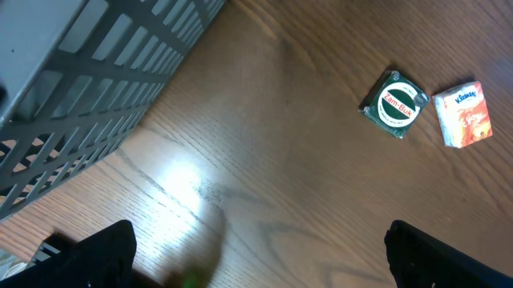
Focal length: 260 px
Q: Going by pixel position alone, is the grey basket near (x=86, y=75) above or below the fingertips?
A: above
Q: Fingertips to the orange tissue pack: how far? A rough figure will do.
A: 35 centimeters
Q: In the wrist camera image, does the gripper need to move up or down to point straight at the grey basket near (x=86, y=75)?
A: up
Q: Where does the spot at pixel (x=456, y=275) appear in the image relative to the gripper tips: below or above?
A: below
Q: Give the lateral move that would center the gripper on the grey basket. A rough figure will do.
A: 9 centimeters to the left
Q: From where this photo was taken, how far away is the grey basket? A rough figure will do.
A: 13 centimeters
